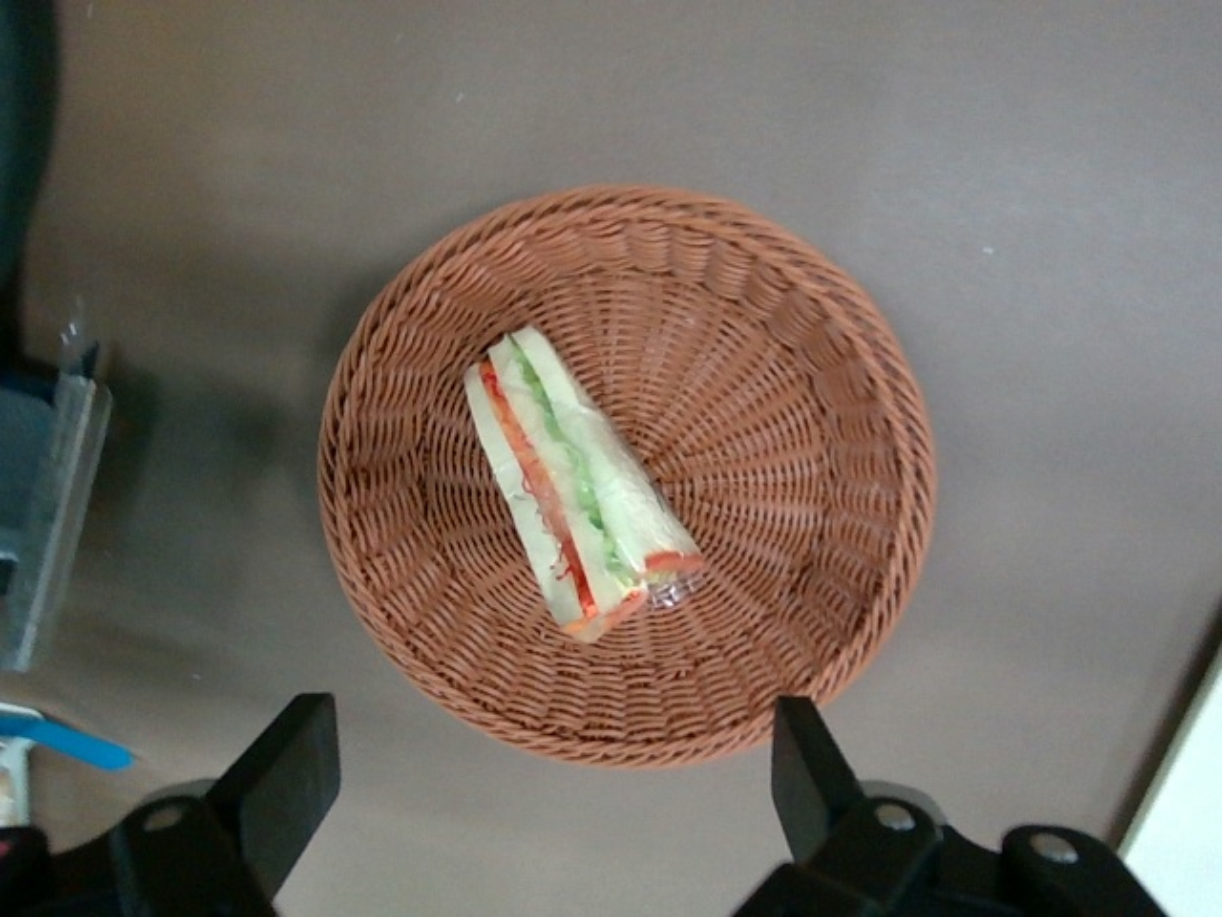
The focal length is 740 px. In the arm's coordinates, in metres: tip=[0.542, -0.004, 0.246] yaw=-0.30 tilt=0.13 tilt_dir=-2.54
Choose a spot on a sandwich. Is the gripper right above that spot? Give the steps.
Sandwich: at (571, 490)
Going straight down, the gripper lands at: (610, 510)
Offset right in the image ≈ -0.017 m
Offset up in the image ≈ 0.004 m
Image right, in the arm's axes = (cos(yaw), sin(yaw)) = (cos(-0.30), sin(-0.30)) = (0.955, -0.296)
Image up, in the arm's axes = (-sin(yaw), cos(yaw)) = (0.296, 0.955)
Move = offset right × image right + offset up × image up = -0.017 × (0.955, -0.296) + 0.004 × (0.296, 0.955) = (-0.015, 0.009) m
New position = tip + move = (0.542, -0.004) + (-0.015, 0.009) = (0.527, 0.005) m
Length of the move = √((-0.015)² + 0.009²) = 0.017 m
Lined up (within 0.02 m)? 0.017 < 0.02, so yes
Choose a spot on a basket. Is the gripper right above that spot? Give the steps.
Basket: at (802, 381)
Going straight down, the gripper lands at: (610, 510)
Offset right in the image ≈ 0.089 m
Offset up in the image ≈ 0.037 m
Image right, in the arm's axes = (cos(yaw), sin(yaw)) = (cos(-0.30), sin(-0.30)) = (0.955, -0.296)
Image up, in the arm's axes = (-sin(yaw), cos(yaw)) = (0.296, 0.955)
Move = offset right × image right + offset up × image up = 0.089 × (0.955, -0.296) + 0.037 × (0.296, 0.955) = (0.096, 0.009) m
New position = tip + move = (0.542, -0.004) + (0.096, 0.009) = (0.638, 0.005) m
Length of the move = √(0.096² + 0.009²) = 0.096 m
Lined up (within 0.02 m)? 0.096 ≥ 0.02, so no
